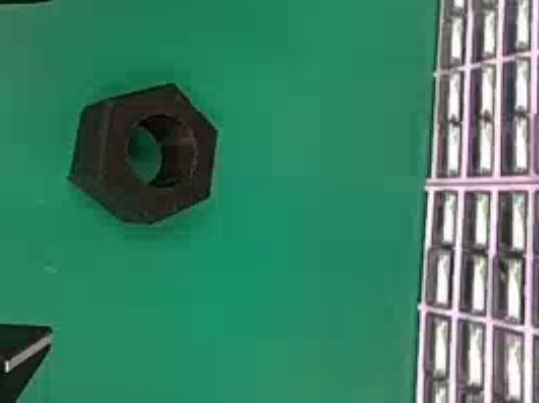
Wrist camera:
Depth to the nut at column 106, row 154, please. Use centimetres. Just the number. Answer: 26.6
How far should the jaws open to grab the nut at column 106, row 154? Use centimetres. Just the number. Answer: 9.5
